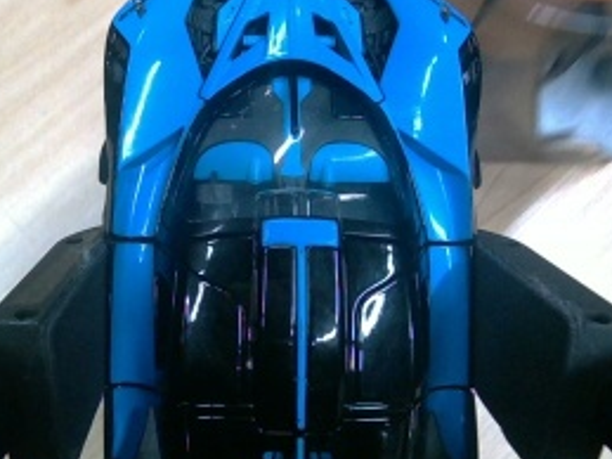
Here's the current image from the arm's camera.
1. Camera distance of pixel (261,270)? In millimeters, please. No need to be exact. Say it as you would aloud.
Seventy-five millimetres.
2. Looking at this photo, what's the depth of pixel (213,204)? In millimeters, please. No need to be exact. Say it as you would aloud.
Seventy-nine millimetres.
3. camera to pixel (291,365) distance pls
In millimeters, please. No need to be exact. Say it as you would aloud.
Seventy-two millimetres.
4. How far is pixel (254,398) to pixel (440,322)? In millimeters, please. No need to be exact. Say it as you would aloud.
Thirty-one millimetres.
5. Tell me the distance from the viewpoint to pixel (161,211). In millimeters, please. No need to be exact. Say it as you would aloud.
Seventy-eight millimetres.
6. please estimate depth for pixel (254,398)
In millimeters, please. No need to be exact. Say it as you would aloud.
Seventy-two millimetres.
